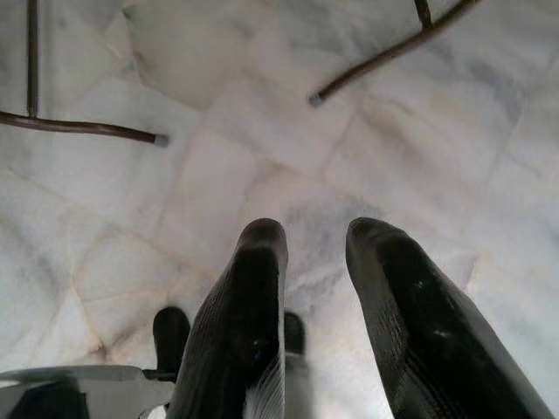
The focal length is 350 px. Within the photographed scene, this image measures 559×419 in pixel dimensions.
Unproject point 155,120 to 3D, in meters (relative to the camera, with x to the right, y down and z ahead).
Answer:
(-0.273, -0.191, 0.766)

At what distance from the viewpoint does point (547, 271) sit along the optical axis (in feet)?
2.06

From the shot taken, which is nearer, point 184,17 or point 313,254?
point 313,254

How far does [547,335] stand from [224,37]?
88.9cm

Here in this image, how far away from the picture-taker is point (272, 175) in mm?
706

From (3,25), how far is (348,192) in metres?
0.96

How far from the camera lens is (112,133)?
0.67m

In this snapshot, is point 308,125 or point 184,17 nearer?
point 308,125

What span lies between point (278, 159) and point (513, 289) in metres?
0.49

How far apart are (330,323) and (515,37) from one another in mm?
714

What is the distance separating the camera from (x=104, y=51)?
847 millimetres

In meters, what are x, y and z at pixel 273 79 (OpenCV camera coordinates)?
(-0.013, -0.278, 0.761)

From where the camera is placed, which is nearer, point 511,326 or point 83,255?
point 511,326

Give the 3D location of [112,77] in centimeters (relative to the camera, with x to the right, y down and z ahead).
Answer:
(-39.6, -30.9, 82.4)

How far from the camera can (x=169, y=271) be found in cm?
68.4

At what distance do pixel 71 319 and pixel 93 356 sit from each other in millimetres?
86

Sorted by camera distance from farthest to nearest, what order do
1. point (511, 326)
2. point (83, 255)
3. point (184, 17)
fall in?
point (184, 17)
point (83, 255)
point (511, 326)

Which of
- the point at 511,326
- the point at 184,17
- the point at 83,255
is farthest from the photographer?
the point at 184,17

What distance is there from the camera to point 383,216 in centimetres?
67.0

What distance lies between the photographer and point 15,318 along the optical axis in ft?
2.28

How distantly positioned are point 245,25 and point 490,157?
611 mm

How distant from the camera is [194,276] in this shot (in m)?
0.68

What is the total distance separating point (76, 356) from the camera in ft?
2.19
